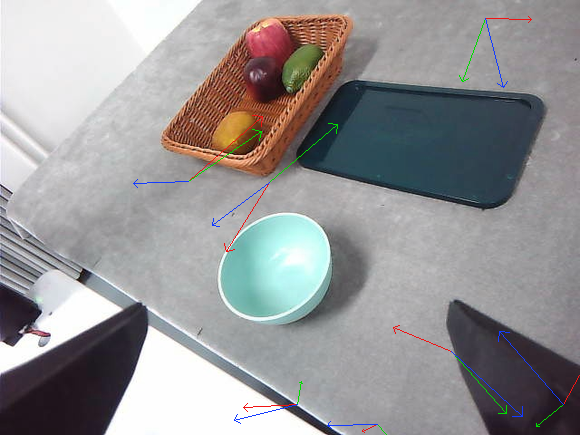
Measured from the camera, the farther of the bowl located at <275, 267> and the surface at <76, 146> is the surface at <76, 146>.
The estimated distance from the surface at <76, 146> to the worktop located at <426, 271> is 69.1 cm.
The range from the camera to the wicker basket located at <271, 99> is 62.7 cm.
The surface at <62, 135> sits 142.6 cm from the camera.
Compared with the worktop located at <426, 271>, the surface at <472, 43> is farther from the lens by 16.2 cm.
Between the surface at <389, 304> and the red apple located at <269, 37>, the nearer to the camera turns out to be the surface at <389, 304>.
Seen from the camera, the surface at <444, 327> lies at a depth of 37.0 cm.
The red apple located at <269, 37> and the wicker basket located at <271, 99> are 9.0 cm apart.
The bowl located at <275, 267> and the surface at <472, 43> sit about 41.4 cm from each other.
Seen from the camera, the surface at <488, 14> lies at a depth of 59.0 cm.
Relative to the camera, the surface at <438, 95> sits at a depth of 53.0 cm.
